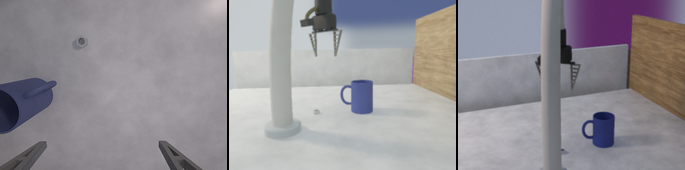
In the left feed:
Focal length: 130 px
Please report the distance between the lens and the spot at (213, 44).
26.1 cm
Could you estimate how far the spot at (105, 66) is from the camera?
27.1 cm
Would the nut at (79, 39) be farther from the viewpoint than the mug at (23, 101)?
Yes
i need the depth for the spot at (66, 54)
26.8 cm
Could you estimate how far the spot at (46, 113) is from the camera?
29.0 cm
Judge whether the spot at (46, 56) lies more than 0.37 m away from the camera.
No
